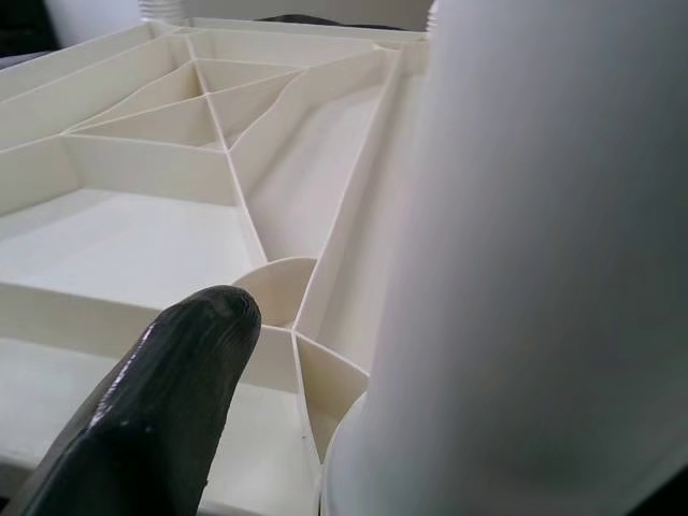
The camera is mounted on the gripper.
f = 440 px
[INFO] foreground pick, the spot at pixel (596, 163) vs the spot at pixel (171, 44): the spot at pixel (596, 163)
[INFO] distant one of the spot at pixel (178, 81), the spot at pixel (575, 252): the spot at pixel (178, 81)
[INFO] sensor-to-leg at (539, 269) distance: 2.0 inches
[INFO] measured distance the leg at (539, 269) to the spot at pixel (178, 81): 13.5 inches
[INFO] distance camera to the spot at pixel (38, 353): 5.3 inches
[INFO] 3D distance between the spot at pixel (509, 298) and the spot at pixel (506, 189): 0.6 inches
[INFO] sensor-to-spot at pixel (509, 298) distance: 2.1 inches
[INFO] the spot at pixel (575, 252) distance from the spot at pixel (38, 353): 6.0 inches
